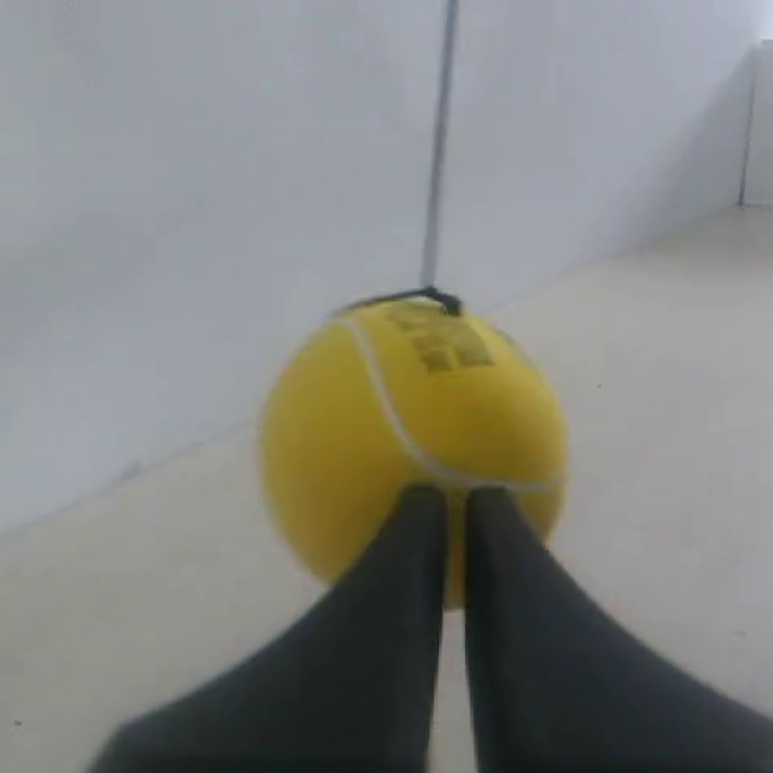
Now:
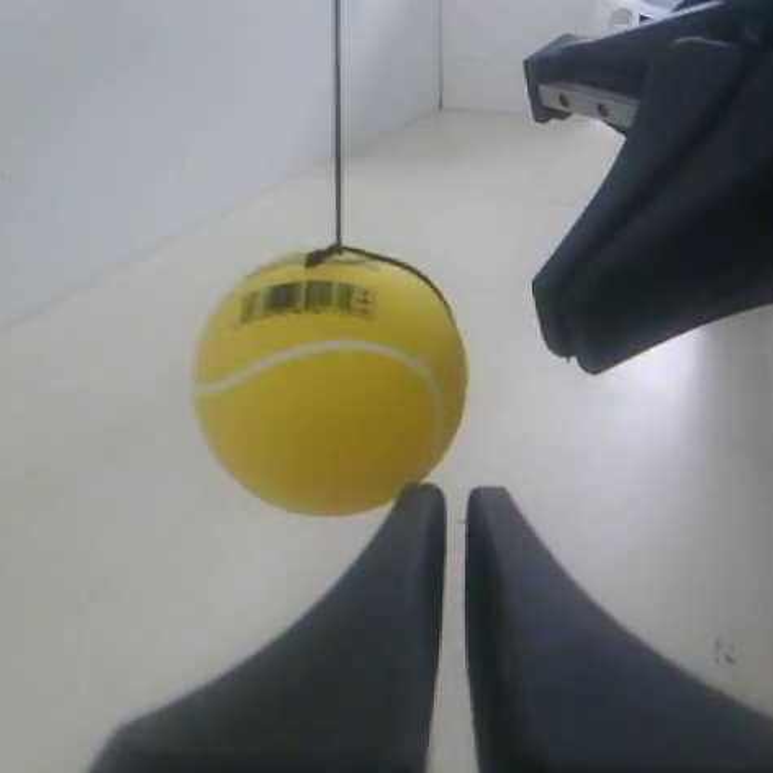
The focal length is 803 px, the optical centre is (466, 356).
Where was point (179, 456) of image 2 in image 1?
hidden
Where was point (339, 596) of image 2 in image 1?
on the gripper
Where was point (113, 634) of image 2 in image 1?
hidden
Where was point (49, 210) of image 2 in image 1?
[389, 282]
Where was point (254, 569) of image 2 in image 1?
hidden
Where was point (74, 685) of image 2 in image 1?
hidden
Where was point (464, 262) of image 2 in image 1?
[757, 363]
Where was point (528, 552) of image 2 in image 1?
on the gripper
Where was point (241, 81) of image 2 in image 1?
[558, 176]
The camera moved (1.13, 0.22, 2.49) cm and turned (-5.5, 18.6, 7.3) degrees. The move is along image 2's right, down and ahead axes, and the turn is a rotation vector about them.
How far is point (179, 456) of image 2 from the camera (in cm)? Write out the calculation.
In image 1: hidden, so can't triangulate
Estimated depth ≈ 41.6 cm
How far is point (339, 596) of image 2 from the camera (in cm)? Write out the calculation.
In image 1: it moves with the camera, so can't triangulate
Estimated depth ≈ 8.2 cm
